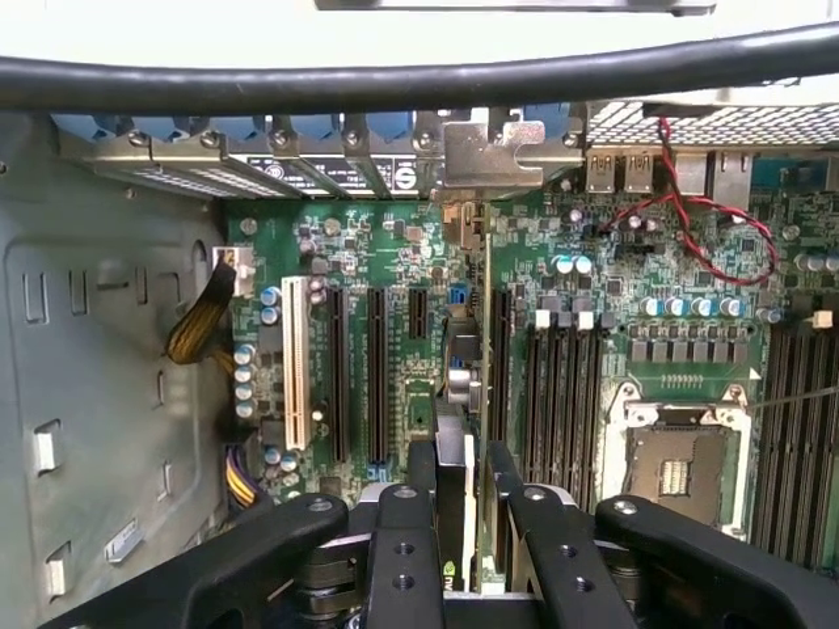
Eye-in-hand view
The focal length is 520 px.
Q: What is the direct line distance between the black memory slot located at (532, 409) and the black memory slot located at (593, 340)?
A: ~4.6 cm
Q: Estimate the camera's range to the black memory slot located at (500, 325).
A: ~25.7 cm
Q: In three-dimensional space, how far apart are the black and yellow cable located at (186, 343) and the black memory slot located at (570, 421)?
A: ~18.4 cm
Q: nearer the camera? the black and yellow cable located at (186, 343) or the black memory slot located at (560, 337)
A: the black and yellow cable
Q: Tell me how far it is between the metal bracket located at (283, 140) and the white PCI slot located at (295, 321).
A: ~12.0 cm
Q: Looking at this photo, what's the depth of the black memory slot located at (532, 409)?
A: ~26.4 cm
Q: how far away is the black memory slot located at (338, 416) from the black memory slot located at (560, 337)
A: ~11.7 cm
